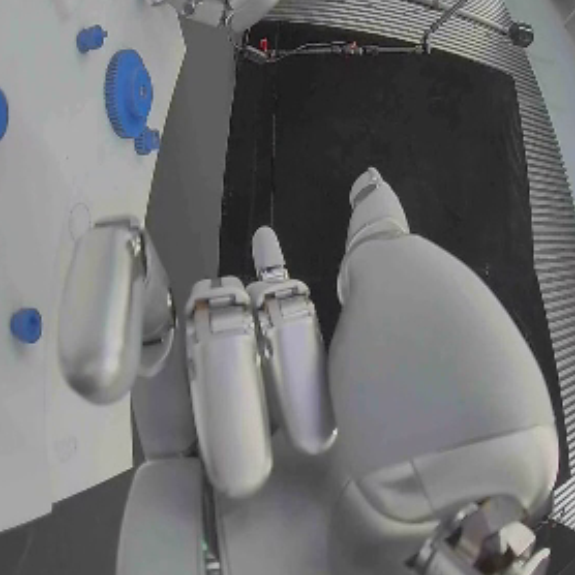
Q1. Not the pixel distance, the real one: how far is the point at [555, 348] from the point at [377, 15]?
(A) 2795 mm
(B) 1525 mm
(C) 832 mm
A1. (B) 1525 mm

Q2. Not the pixel distance, the real one: how far is the point at [532, 311] from the point at [259, 123]?
(A) 2483 mm
(B) 1310 mm
A2. (B) 1310 mm

Q3. Not the pixel distance, the real one: how far is the point at [443, 104] from the point at [321, 133]?
(A) 560 mm
(B) 335 mm
(C) 200 mm
(D) 120 mm
A3. (A) 560 mm

Q4. What's the z-distance of the point at [532, 311] from the camera?
(A) 923 mm
(B) 388 mm
(C) 599 mm
A4. (A) 923 mm

Q5. From where this photo was taken, how far away is the point at [369, 42]?
(A) 506 mm
(B) 863 mm
(C) 1472 mm
A5. (B) 863 mm

